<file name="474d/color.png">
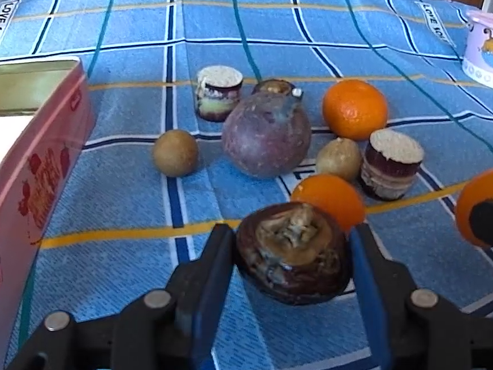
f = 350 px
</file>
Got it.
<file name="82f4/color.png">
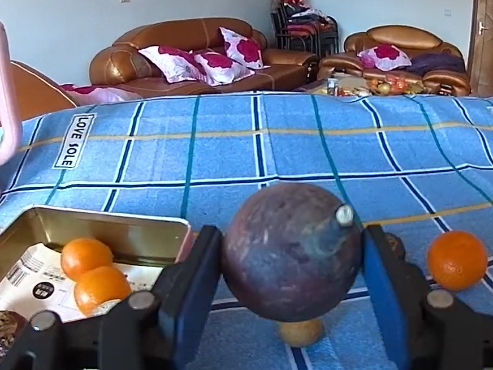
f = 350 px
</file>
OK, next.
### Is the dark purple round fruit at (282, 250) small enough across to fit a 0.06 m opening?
yes

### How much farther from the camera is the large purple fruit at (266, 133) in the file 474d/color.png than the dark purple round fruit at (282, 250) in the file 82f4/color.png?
0.076 m

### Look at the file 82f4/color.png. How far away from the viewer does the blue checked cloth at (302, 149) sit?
0.396 m

